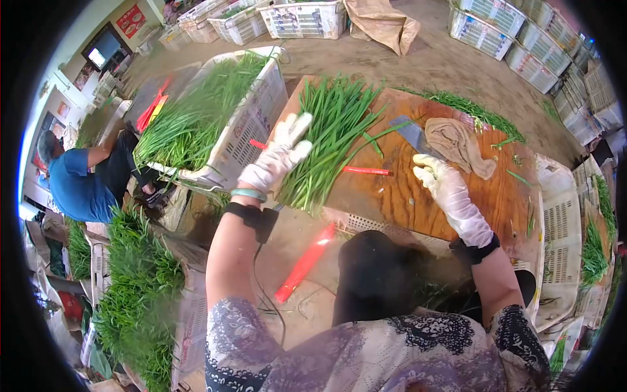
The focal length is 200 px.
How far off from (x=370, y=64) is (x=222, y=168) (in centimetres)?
107.2

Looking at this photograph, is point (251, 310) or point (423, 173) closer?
point (251, 310)

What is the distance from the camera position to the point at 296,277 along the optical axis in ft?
2.429

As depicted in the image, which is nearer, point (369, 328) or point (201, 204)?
point (369, 328)

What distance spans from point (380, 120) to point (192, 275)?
2.212 feet

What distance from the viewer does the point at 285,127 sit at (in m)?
0.402

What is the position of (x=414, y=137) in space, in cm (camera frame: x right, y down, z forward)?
(22.7, -15.2, 46.5)

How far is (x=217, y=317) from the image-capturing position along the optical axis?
0.197 meters

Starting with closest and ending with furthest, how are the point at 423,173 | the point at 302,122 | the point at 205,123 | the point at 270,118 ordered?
the point at 423,173, the point at 302,122, the point at 205,123, the point at 270,118

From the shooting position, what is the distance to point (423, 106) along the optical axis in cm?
49.7

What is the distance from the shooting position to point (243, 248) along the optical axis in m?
0.294

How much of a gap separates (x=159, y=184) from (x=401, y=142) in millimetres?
1130

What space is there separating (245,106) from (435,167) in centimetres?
63.4

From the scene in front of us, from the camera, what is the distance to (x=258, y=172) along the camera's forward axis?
1.124 feet

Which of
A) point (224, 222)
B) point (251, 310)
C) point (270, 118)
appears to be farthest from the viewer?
point (270, 118)

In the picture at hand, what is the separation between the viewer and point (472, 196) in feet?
1.368

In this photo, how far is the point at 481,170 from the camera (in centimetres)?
41.0

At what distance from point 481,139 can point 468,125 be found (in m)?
0.060

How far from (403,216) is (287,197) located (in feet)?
0.834

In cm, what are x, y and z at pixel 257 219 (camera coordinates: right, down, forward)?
(-13.8, 4.7, 38.7)

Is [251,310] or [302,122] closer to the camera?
[251,310]

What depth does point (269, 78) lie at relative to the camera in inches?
28.33

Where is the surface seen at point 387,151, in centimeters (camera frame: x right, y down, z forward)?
(14.6, -10.9, 46.1)
